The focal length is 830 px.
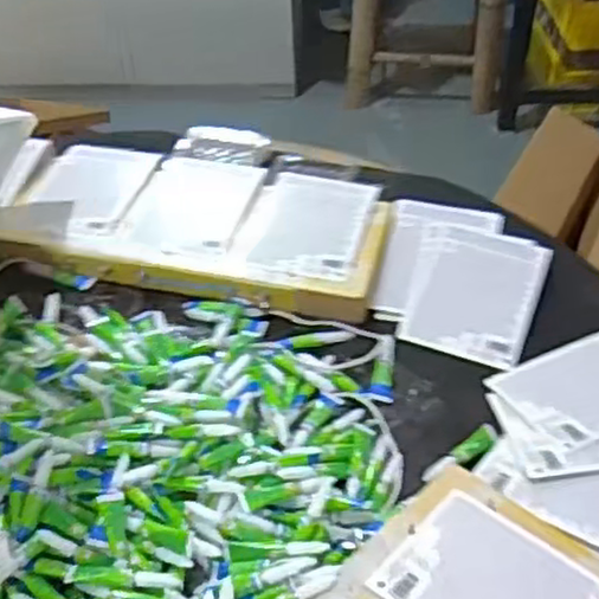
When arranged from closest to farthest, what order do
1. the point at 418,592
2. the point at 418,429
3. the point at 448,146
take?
the point at 418,592 < the point at 418,429 < the point at 448,146

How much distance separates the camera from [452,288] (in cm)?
86.2

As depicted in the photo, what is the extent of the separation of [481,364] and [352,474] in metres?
0.19

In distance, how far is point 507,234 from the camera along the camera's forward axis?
0.91 m

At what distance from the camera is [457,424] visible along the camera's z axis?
74.5 centimetres

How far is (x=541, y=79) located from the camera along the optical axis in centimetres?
270.4

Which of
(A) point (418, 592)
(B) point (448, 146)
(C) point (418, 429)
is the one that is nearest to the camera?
(A) point (418, 592)

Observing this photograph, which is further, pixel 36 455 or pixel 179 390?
pixel 179 390

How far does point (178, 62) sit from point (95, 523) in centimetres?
229.1

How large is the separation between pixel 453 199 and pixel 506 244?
0.12 meters

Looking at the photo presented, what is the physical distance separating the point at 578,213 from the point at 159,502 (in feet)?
4.11

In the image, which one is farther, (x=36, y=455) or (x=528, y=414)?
(x=528, y=414)

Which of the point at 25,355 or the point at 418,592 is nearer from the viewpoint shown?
the point at 418,592

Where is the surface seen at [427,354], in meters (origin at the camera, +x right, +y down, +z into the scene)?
(0.126, 0.055, 0.815)

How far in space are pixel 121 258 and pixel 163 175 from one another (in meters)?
0.15

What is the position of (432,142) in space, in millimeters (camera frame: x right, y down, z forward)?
(404, -474, 2564)

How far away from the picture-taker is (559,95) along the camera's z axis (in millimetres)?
2612

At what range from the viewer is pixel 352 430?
727 millimetres

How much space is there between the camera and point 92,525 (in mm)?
633

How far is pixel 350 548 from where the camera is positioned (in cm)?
63.4

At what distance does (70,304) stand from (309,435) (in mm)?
297

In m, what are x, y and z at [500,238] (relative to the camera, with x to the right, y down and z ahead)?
(0.216, -0.064, 0.903)

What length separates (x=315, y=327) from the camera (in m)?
0.84
